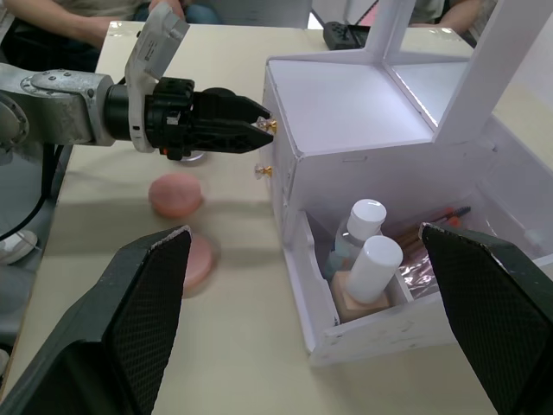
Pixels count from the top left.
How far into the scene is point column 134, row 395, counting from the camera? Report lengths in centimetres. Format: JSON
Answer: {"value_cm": 6}
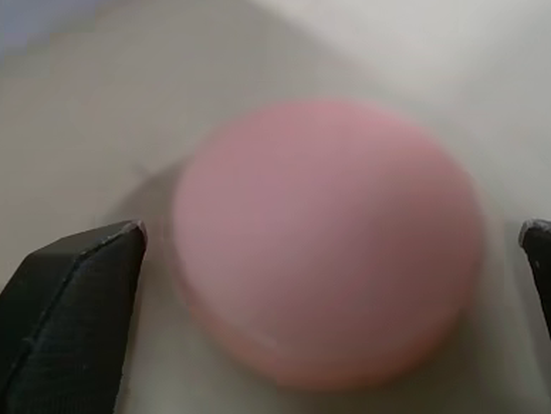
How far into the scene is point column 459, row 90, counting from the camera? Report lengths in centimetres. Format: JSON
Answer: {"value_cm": 13}
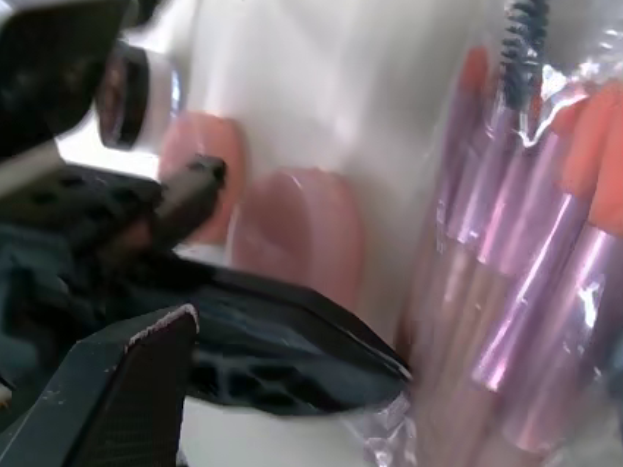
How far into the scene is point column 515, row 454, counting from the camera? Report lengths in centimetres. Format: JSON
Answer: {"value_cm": 9}
